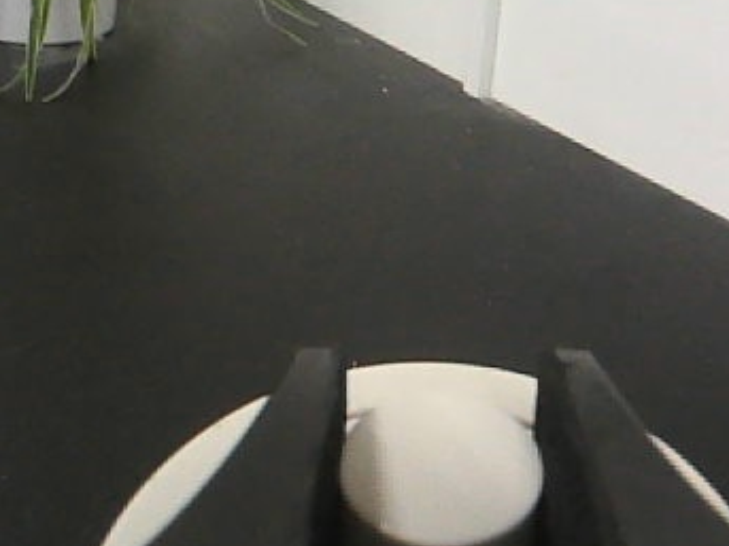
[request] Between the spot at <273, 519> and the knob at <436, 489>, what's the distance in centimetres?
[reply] 2.4
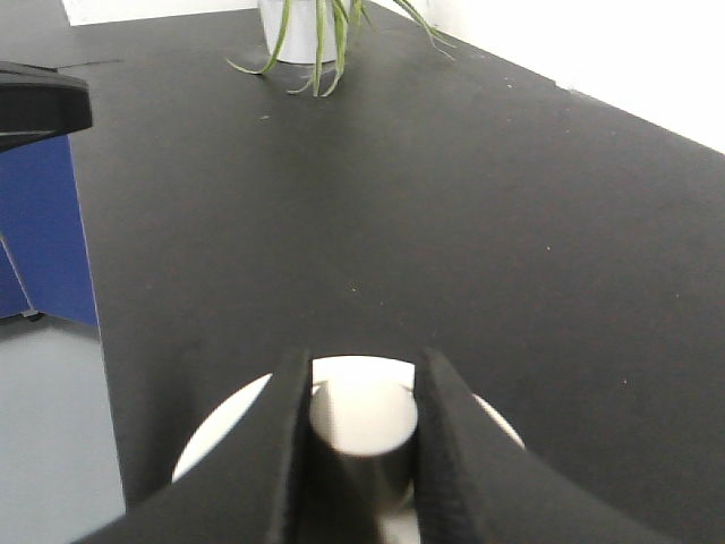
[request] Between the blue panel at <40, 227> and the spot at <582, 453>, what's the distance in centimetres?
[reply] 123.5
